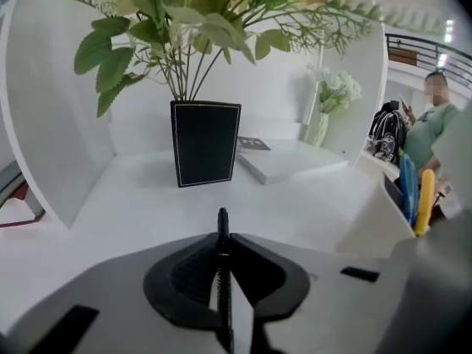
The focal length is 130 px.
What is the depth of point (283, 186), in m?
0.21
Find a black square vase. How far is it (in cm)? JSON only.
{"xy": [205, 127], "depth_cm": 15.3}
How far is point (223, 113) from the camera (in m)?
0.15
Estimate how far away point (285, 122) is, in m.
0.42
